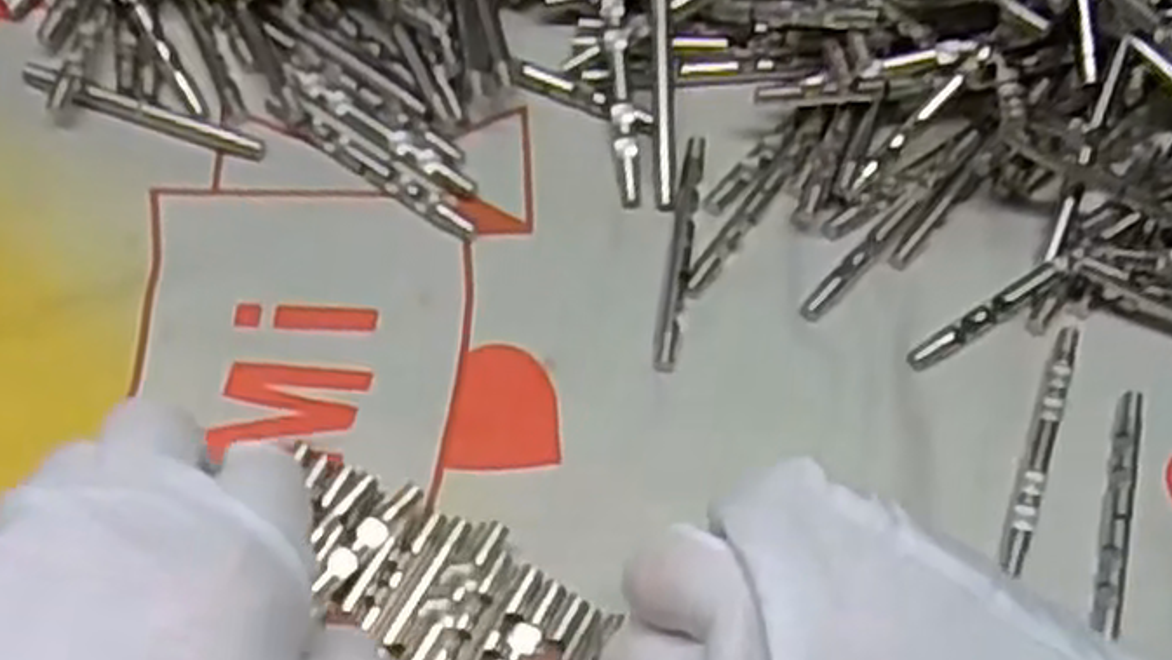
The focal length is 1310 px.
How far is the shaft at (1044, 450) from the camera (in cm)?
30.8
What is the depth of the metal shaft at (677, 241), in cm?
32.7
